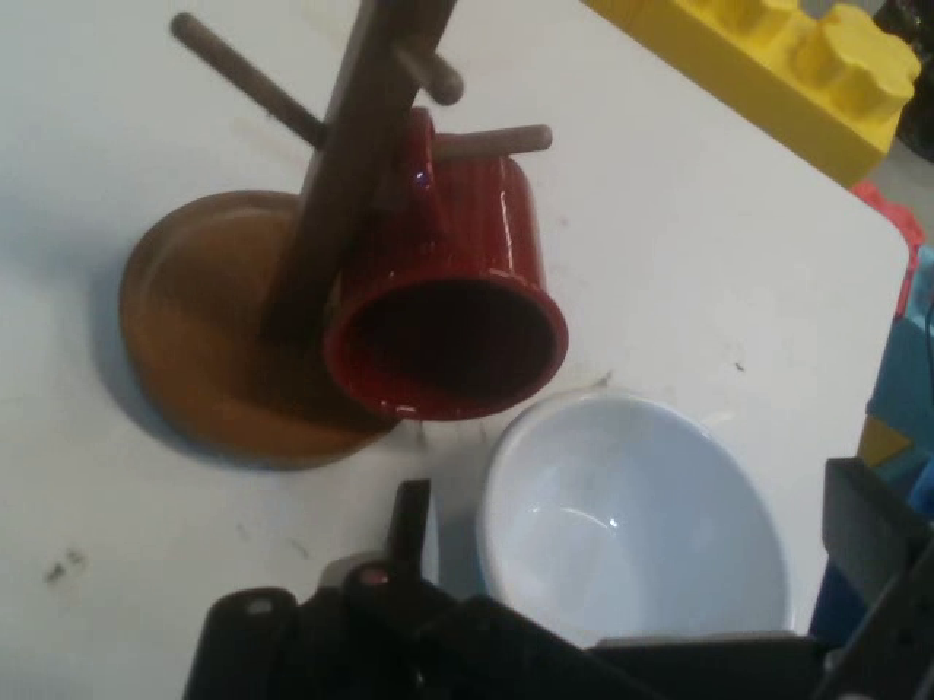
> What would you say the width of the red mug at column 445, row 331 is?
~9.2 centimetres
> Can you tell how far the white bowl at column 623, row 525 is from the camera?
~42.7 centimetres
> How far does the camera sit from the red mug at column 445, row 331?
~41.3 centimetres
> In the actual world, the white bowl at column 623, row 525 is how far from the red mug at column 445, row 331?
~12.8 centimetres
